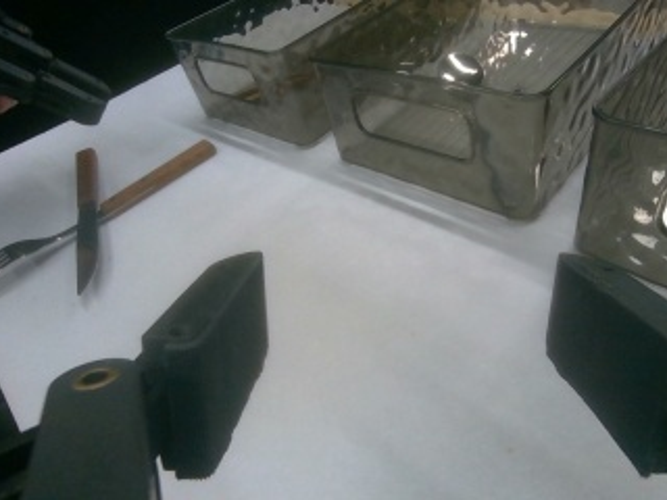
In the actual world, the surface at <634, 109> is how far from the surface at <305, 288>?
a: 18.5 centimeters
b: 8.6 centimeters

a: 18.5 centimeters

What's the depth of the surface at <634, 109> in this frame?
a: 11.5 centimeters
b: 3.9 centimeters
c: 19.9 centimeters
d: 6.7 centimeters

c: 19.9 centimeters

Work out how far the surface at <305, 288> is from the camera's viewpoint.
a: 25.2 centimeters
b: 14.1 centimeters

a: 25.2 centimeters

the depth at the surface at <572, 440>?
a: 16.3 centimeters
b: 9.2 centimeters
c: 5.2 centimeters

a: 16.3 centimeters

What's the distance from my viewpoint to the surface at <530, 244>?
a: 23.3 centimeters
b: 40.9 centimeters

a: 23.3 centimeters

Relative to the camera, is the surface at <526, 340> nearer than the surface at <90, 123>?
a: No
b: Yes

b: Yes

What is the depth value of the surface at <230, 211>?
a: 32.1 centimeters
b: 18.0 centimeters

a: 32.1 centimeters

